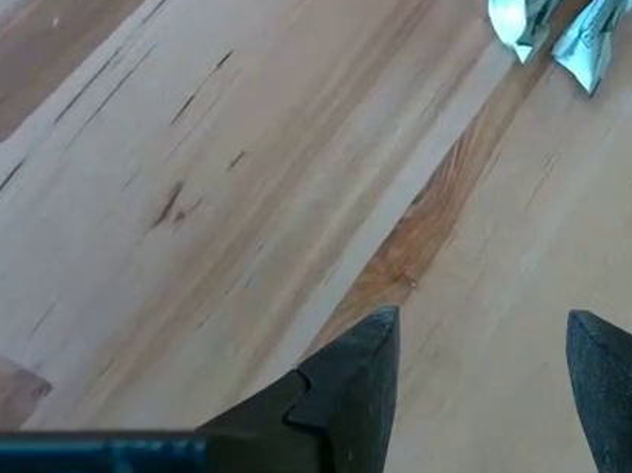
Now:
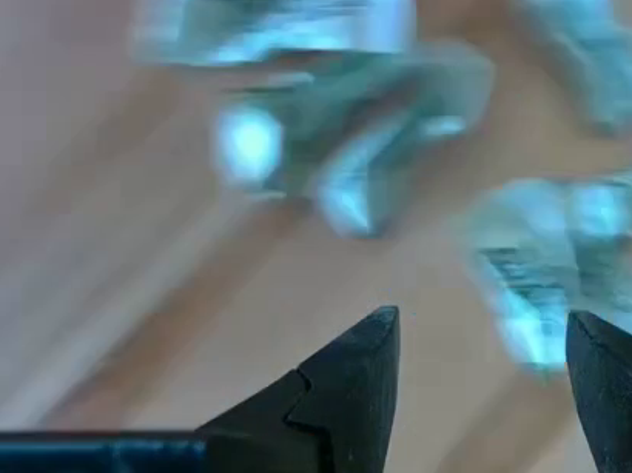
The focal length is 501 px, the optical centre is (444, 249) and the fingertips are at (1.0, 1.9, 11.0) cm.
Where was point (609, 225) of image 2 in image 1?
out of view
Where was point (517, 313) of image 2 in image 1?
out of view
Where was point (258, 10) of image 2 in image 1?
out of view
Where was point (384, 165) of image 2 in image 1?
[600, 27]
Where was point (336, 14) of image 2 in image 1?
out of view
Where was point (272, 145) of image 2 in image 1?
[524, 8]
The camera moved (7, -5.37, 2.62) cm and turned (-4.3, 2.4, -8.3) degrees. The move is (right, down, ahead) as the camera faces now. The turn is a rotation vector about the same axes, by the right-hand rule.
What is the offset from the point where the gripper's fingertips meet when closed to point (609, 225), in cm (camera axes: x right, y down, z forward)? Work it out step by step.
In image 1: out of view, so can't triangulate
Depth by eye ≈ 15.5 cm
Right of the camera = (x − centre x) × depth ÷ focal length = (609 − 444) × 15.5 ÷ 501 = 5.1 cm
Down from the camera = (y − centre y) × depth ÷ focal length = (225 − 249) × 15.5 ÷ 501 = -0.7 cm
From the fingertips = (right, down, depth) − fingertips = (5.1, -0.7, 15.5) − (1.0, 1.9, 11.0) = (4.1, -2.6, 4.5) cm
Between the fingers? no
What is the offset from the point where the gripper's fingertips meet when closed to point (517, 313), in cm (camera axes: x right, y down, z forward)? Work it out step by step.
In image 1: out of view, so can't triangulate
Depth by eye ≈ 15.0 cm
Right of the camera = (x − centre x) × depth ÷ focal length = (517 − 444) × 15.0 ÷ 501 = 2.2 cm
Down from the camera = (y − centre y) × depth ÷ focal length = (313 − 249) × 15.0 ÷ 501 = 1.9 cm
From the fingertips = (right, down, depth) − fingertips = (2.2, 1.9, 15.0) − (1.0, 1.9, 11.0) = (1.2, 0.0, 4.0) cm
Between the fingers? no
